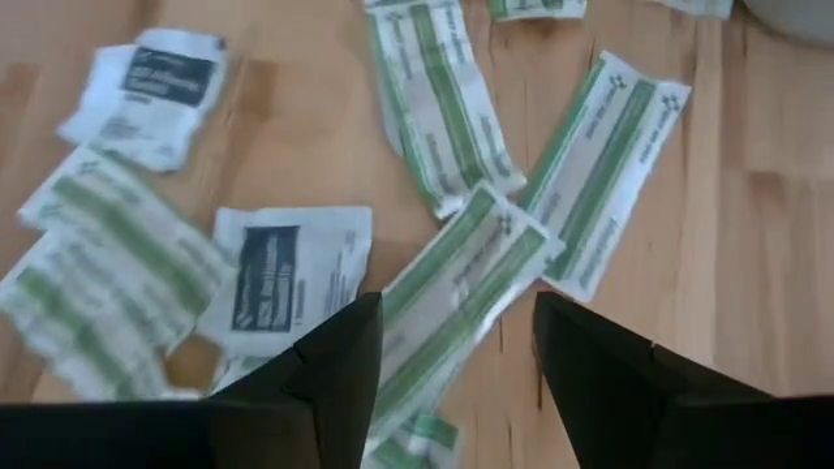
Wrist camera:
lens-to-green strip at [609, 164] distance (cm):
14.7
lens-to-narrow green-white strip packet at [482, 261] distance (cm):
14.2
claw alignment to the green strip at [609, 164] (cm):
right 5.4, then up 2.7
hand lateral shift for the narrow green-white strip packet at [482, 261] (cm):
right 0.9
